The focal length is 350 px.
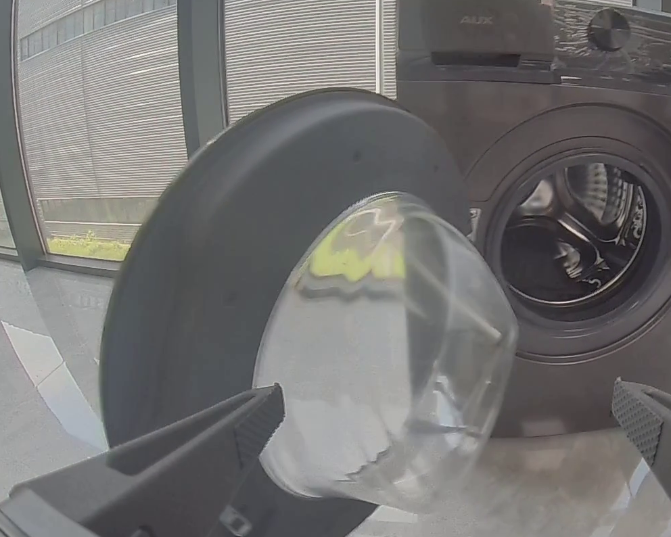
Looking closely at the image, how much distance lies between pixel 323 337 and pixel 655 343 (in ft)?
2.118

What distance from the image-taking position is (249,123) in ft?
0.666

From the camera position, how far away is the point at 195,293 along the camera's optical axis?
0.189m

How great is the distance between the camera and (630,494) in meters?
0.475

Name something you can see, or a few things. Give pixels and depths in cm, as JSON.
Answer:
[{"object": "door", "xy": [265, 262], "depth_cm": 21.3}]

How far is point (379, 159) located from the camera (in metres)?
0.269

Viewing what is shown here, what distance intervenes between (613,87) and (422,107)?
275 mm

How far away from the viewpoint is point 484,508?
0.568 metres

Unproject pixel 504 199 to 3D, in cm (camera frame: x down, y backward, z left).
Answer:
(-9.8, -46.1, -24.1)

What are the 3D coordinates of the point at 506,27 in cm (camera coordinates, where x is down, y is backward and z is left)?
(-31.0, -34.7, -20.4)

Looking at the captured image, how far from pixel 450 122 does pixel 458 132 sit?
0.019 m

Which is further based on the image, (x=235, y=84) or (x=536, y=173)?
(x=235, y=84)

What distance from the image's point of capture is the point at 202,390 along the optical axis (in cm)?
20.3

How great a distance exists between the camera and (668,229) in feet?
1.300

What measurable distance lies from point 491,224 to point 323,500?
1.355 ft

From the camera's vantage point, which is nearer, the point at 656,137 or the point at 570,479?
the point at 656,137

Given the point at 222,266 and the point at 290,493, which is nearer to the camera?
the point at 222,266

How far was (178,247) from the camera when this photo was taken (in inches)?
7.18
